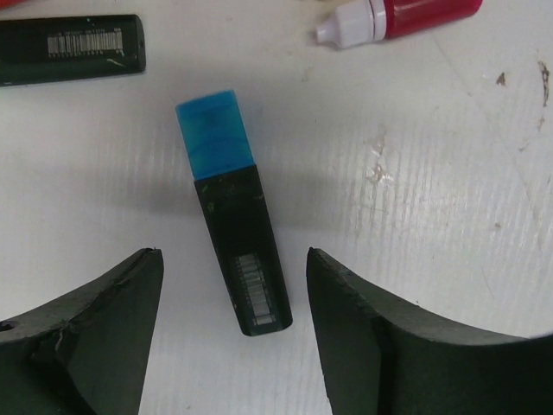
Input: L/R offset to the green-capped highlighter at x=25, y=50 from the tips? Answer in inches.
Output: 4 in to the left
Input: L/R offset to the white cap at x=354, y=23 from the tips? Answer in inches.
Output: 2 in to the right
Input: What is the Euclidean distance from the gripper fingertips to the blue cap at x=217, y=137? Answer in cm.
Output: 5 cm
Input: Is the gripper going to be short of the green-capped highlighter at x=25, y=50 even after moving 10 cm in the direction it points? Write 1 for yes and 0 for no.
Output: 0
